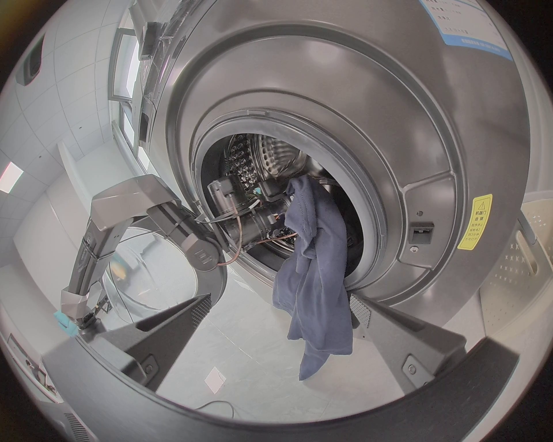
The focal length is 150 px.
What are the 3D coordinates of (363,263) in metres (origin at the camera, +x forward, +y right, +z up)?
(0.161, 0.103, -0.052)

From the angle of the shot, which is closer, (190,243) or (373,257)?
(373,257)

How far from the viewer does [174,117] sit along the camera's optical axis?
6.39 inches

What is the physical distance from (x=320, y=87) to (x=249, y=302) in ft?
2.619

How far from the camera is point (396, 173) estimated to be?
0.088 metres

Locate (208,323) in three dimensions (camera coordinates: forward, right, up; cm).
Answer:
(65.4, -36.7, -54.6)

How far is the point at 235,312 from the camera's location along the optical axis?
65.9 cm

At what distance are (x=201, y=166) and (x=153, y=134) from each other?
158 millimetres

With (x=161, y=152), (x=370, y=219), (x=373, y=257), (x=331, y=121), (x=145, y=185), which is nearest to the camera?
(x=331, y=121)

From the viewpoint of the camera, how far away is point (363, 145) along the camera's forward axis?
0.297ft

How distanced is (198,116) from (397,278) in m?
0.313

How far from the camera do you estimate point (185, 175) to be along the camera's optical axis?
0.267 metres

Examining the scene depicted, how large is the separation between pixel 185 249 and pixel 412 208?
27.3cm

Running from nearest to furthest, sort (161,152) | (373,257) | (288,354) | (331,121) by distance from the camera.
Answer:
1. (331,121)
2. (373,257)
3. (161,152)
4. (288,354)

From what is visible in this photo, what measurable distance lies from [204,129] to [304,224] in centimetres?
17.2

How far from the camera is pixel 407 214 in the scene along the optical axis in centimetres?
10.0

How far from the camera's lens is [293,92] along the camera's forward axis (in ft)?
0.292

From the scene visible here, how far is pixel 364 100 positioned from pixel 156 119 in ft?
0.984

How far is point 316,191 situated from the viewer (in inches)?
7.37

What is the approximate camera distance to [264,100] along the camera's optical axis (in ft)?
0.341

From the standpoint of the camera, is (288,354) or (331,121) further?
(288,354)

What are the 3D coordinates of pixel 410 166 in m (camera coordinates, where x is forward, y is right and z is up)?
(0.078, 0.092, 0.038)

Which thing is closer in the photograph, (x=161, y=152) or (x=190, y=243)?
(x=190, y=243)
